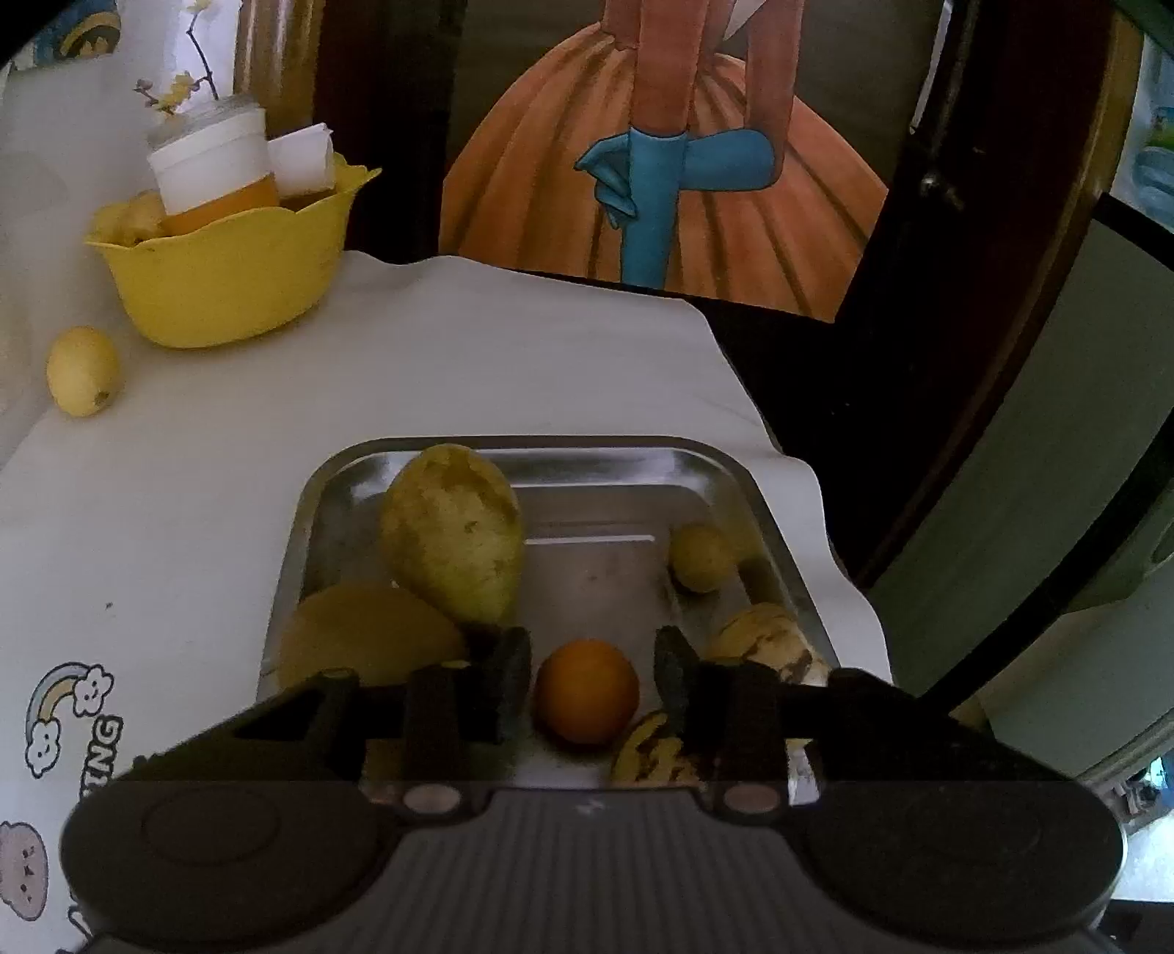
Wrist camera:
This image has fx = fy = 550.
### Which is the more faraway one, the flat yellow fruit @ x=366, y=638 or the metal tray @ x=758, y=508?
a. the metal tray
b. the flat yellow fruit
a

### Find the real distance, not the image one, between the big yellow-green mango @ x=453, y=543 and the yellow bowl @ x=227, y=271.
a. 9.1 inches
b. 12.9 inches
a

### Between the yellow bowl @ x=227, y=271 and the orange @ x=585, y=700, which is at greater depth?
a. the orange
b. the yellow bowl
b

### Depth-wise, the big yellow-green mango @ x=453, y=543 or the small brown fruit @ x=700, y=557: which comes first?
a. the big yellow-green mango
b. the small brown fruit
a

